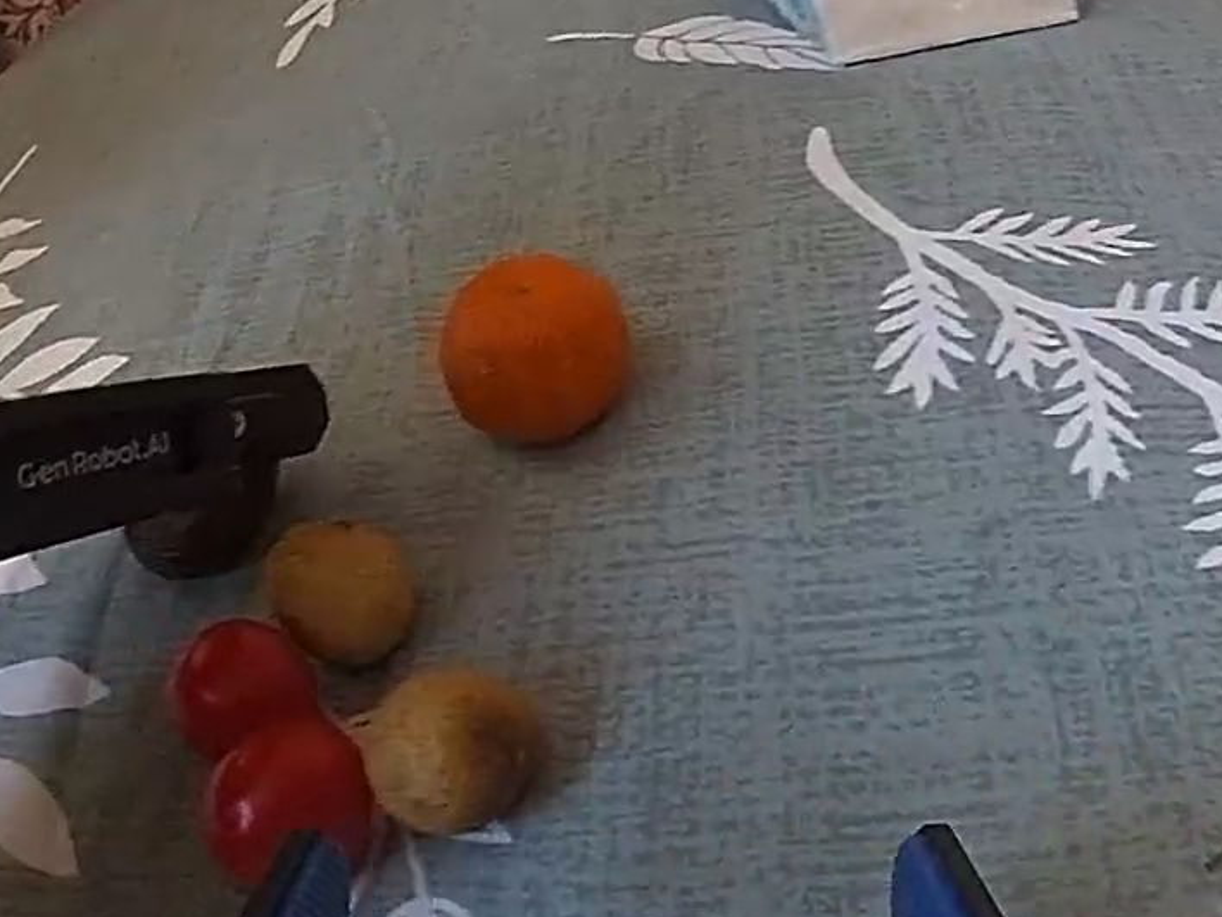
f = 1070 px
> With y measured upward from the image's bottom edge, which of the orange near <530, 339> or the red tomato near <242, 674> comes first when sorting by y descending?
The orange.
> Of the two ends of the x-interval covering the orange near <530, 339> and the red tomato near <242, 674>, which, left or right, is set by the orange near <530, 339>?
Right.
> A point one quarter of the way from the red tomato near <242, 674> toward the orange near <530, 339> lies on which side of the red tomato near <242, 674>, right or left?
Right.
